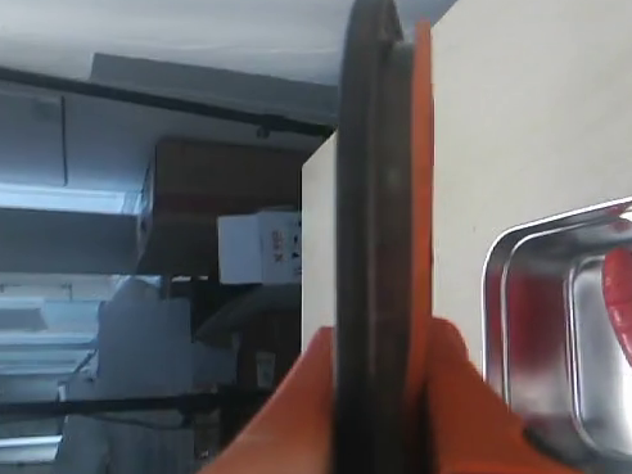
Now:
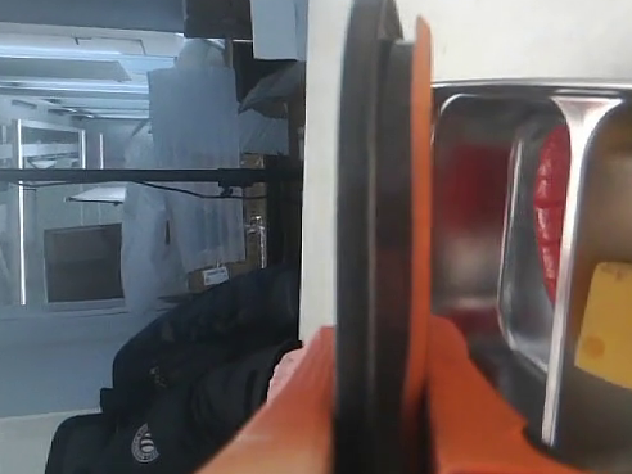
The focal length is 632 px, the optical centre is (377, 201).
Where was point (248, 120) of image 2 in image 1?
[198, 350]
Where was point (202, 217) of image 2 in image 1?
[148, 456]
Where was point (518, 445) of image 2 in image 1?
on the gripper
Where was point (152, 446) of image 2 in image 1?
out of view
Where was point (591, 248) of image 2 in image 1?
out of view
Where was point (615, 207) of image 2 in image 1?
out of view
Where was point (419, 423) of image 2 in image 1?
on the gripper
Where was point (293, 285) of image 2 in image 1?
out of view
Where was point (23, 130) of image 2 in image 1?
out of view
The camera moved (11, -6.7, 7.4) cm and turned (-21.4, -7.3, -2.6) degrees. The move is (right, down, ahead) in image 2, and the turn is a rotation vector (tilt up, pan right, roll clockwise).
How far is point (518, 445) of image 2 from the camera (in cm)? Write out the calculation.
In image 1: it moves with the camera, so can't triangulate
Depth by eye: about 7.6 cm
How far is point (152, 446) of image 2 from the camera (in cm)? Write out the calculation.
In image 1: out of view, so can't triangulate
Depth by eye: about 94.2 cm
